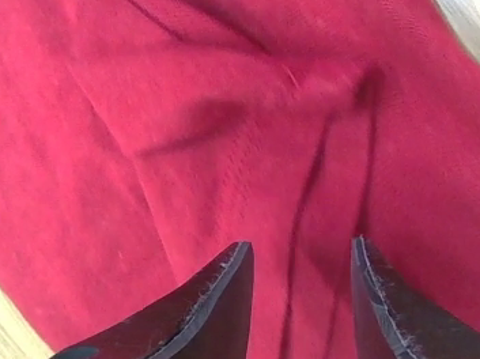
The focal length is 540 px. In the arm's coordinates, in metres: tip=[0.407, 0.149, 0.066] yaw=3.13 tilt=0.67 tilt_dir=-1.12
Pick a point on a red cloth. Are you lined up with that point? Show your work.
Red cloth: pixel (155, 57)
Spot straight below the gripper: (325, 226)
Error right in the image ≈ -0.046 m
Error up in the image ≈ 0.052 m
Image right, in the arm's axes = (cos(yaw), sin(yaw)) = (cos(3.13), sin(3.13)) = (-1.000, 0.012)
Image up, in the arm's axes = (-sin(yaw), cos(yaw)) = (-0.012, -1.000)
Move = error right × image right + error up × image up = -0.046 × (-1.000, 0.012) + 0.052 × (-0.012, -1.000) = (0.045, -0.053) m
New position = tip + move = (0.407, 0.149) + (0.045, -0.053) = (0.452, 0.096) m
Length of the move = √(0.045² + (-0.053)²) = 0.070 m
Lined up (within 0.02 m)? 0.070 ≥ 0.02, so no
